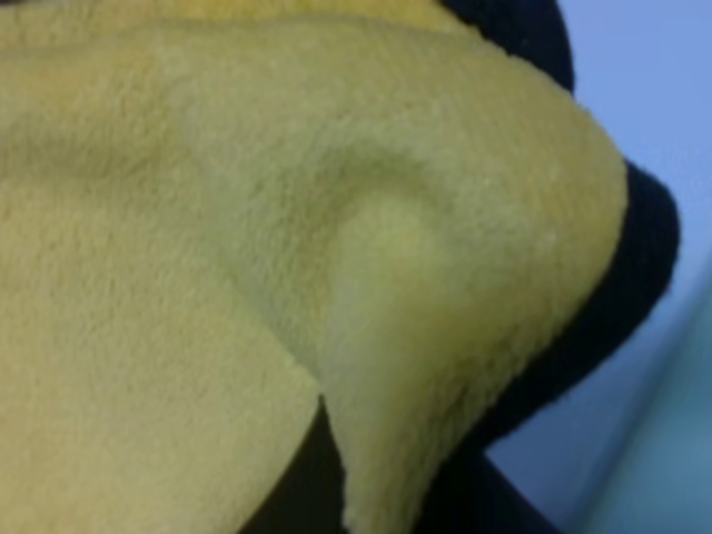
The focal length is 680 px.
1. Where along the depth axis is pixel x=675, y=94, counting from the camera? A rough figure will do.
That's 0.18 m.
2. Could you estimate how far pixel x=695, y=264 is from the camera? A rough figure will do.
0.20 m or so.
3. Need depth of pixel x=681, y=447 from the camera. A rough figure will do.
It's 0.21 m away.
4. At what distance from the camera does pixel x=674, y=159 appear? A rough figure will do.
Pixel x=674, y=159 sits about 0.19 m away.
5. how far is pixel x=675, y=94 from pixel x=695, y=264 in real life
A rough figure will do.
Roughly 0.05 m in a straight line.
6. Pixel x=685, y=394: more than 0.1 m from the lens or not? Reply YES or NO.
YES
